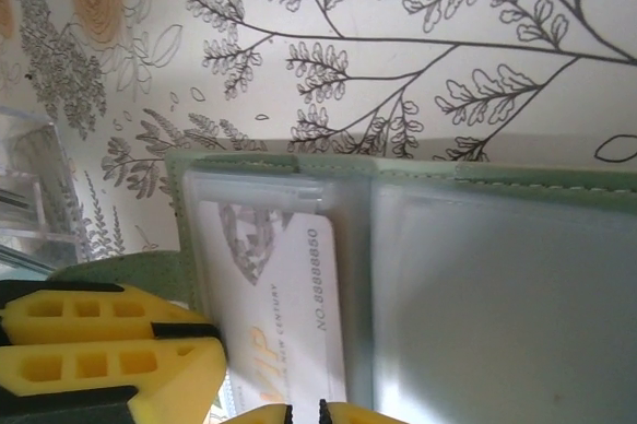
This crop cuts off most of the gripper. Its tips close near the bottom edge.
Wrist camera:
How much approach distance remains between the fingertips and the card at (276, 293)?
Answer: 1.1 in
